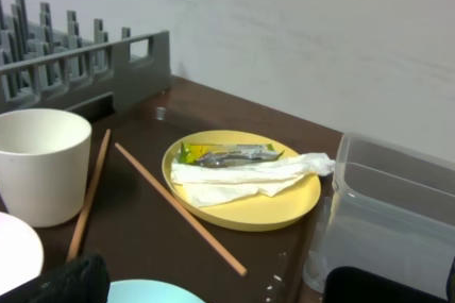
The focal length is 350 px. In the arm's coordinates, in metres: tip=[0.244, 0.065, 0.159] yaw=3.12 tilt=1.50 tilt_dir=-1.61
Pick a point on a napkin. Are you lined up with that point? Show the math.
Napkin: pixel (245, 174)
Where the gripper would land if lowered straight down: below the image
Error right in the image ≈ -0.010 m
Error up in the image ≈ 0.277 m
Image right, in the arm's axes = (cos(yaw), sin(yaw)) = (cos(3.12), sin(3.12)) = (-1.000, 0.022)
Image up, in the arm's axes = (-sin(yaw), cos(yaw)) = (-0.022, -1.000)
Move = error right × image right + error up × image up = -0.010 × (-1.000, 0.022) + 0.277 × (-0.022, -1.000) = (0.004, -0.277) m
New position = tip + move = (0.244, 0.065) + (0.004, -0.277) = (0.248, -0.212) m
Distance to move = √(0.004² + (-0.277)²) = 0.277 m
Lined up (within 0.02 m)? 0.277 ≥ 0.02, so no
